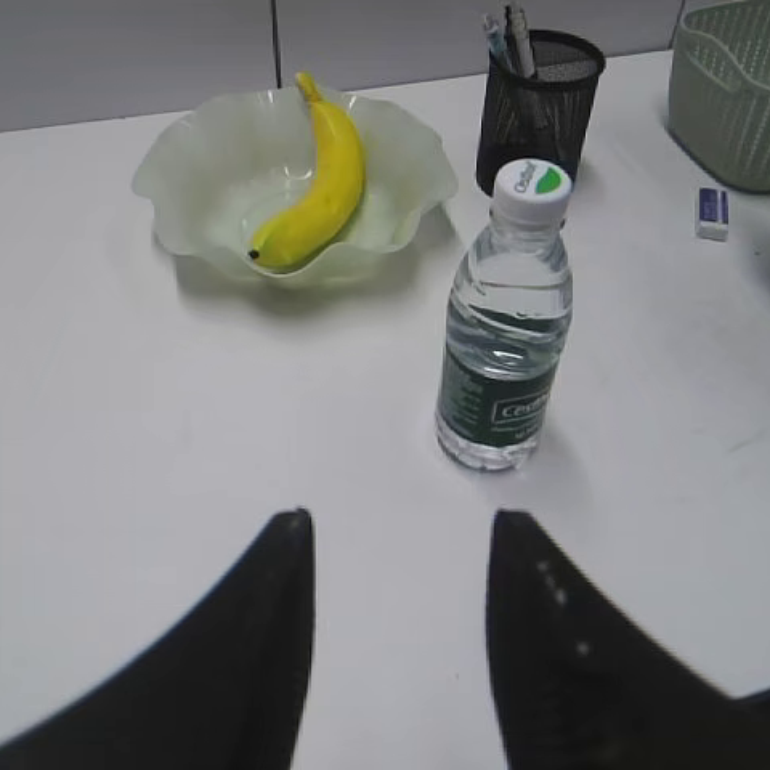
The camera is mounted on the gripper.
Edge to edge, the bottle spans 56 mm.
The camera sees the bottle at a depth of 363 mm.
